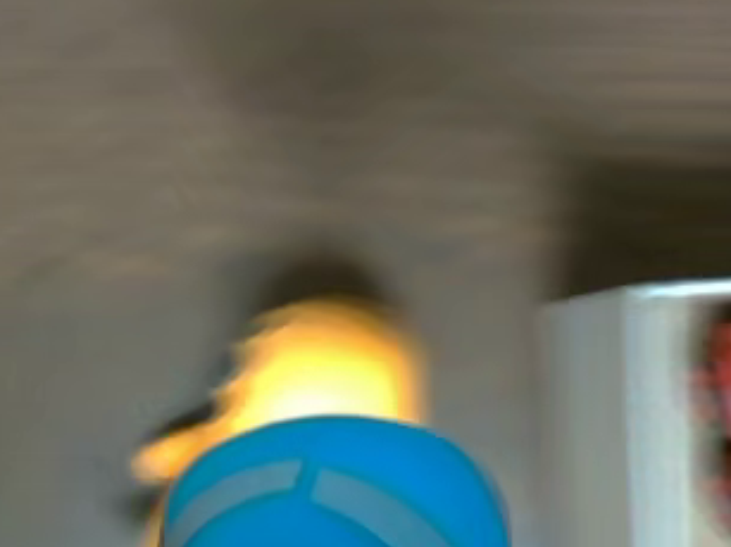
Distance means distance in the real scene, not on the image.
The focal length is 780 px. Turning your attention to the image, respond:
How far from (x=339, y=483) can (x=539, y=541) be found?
0.879 ft

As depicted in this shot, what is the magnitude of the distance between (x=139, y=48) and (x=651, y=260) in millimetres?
230

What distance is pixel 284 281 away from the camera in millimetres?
318

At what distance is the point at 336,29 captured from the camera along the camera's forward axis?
1.083ft

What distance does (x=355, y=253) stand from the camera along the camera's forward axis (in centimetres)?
32.1

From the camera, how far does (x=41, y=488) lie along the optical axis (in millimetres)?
303

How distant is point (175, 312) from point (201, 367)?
2.5 cm

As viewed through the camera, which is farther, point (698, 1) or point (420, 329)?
point (698, 1)

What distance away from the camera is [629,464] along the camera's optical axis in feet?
0.808

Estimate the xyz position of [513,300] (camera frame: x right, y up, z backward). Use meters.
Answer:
(0.060, -0.012, -0.323)

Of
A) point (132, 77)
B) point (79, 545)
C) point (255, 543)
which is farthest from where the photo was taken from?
point (132, 77)

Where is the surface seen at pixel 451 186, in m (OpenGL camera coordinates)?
(0.035, 0.035, -0.326)

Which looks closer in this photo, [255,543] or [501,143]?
[255,543]

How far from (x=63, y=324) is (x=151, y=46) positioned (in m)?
0.121

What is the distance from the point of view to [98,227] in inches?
12.43

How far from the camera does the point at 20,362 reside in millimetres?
308

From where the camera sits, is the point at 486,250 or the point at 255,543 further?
the point at 486,250

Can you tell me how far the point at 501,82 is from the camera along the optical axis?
332mm

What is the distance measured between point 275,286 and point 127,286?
0.199 ft

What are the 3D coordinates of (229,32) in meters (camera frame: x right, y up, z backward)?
(-0.057, 0.100, -0.327)

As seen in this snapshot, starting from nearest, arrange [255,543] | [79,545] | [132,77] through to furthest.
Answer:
[255,543]
[79,545]
[132,77]

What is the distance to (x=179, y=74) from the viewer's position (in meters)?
0.324

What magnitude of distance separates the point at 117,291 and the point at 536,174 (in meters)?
0.180
